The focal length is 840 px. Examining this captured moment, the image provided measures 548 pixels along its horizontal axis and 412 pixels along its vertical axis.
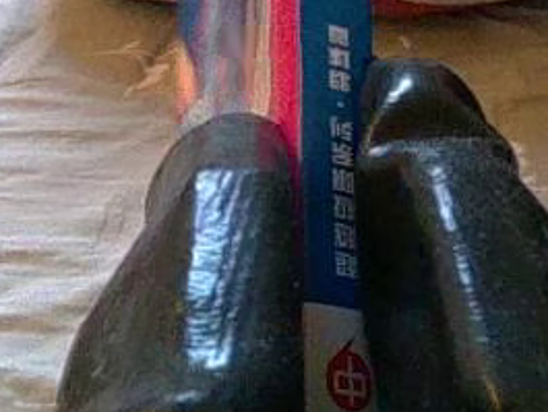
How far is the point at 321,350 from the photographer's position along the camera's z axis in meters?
0.08

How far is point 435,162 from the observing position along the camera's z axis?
7.3 cm

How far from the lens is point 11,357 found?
0.54 metres

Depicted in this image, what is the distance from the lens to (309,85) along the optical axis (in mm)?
86

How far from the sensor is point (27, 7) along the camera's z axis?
0.85 metres

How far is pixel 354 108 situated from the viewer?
86 millimetres

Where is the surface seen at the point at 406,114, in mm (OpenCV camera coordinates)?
(13, -9, 80)

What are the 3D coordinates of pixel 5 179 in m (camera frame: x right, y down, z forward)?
(-0.215, -0.022, 0.664)

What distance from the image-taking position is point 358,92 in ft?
0.28

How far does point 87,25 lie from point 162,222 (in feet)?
2.59

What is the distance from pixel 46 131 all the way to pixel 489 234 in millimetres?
676

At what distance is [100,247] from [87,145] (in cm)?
12.1

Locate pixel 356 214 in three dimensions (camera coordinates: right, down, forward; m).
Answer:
(0.008, 0.001, 0.081)

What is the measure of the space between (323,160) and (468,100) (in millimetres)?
16

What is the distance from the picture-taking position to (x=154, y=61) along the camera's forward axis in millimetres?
770

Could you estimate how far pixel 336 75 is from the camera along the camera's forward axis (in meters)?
0.09
